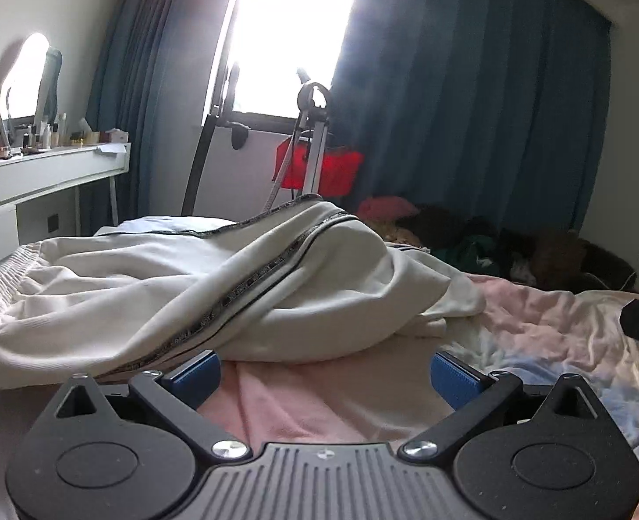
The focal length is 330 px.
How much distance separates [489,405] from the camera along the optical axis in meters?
0.072

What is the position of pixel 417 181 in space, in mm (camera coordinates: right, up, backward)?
(495, 404, -1575)

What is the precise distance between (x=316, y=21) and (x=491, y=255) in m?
1.520

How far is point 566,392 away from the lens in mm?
68

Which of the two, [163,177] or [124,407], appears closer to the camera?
[124,407]

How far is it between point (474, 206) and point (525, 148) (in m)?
0.466

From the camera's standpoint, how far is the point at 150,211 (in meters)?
1.763

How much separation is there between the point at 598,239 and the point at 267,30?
2.288 m

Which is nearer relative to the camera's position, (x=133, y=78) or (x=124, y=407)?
(x=124, y=407)

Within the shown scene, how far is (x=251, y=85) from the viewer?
1.628 m

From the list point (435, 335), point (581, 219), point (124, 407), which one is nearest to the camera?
point (124, 407)

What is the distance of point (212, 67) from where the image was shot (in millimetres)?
1541

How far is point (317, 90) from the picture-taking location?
3.809ft

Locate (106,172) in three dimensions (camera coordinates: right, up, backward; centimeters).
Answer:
(-105.7, 44.3, -132.6)

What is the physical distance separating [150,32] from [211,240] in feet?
5.773

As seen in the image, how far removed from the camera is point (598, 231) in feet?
4.663

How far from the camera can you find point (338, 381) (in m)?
0.308
